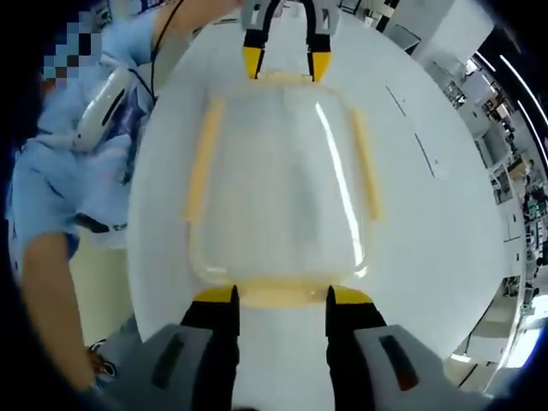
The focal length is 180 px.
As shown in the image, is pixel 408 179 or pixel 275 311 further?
pixel 408 179

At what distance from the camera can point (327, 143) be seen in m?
0.250

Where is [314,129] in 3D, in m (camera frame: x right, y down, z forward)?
(0.046, -0.120, 0.253)

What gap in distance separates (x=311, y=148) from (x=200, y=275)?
8.57 inches

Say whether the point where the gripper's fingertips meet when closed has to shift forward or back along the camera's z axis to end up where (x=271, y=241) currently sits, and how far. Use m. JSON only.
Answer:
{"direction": "forward", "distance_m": 0.067}

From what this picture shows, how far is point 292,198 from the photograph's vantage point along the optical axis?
0.213 meters

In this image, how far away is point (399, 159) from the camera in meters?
0.278

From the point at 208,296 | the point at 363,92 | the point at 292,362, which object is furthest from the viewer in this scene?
the point at 363,92

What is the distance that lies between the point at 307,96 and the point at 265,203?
22.4 centimetres

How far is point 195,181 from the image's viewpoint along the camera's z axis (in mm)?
214

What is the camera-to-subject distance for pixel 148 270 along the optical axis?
173 mm

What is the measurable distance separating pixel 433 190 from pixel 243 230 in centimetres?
36.6

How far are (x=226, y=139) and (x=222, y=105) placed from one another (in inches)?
3.31

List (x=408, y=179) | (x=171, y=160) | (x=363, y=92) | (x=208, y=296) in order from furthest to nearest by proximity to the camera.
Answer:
(x=363, y=92)
(x=408, y=179)
(x=171, y=160)
(x=208, y=296)

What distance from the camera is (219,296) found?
89 millimetres

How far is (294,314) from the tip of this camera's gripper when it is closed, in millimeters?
91

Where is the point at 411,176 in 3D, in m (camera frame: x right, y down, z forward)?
(0.237, -0.059, 0.272)

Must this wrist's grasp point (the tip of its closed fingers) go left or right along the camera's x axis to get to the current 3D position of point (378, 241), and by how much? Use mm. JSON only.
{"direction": "right", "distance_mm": 122}

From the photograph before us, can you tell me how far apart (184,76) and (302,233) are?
1.343 ft

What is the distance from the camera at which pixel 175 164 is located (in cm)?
21.7

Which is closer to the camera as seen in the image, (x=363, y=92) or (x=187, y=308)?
(x=187, y=308)

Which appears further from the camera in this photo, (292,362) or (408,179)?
(408,179)

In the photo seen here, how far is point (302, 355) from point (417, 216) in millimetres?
280

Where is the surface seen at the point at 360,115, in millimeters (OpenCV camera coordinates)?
(149, -182, 295)

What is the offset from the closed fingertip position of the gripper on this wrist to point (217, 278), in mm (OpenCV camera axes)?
(-85, 21, 49)

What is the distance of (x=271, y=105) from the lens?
10.40 inches

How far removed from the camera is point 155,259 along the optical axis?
17.9 centimetres
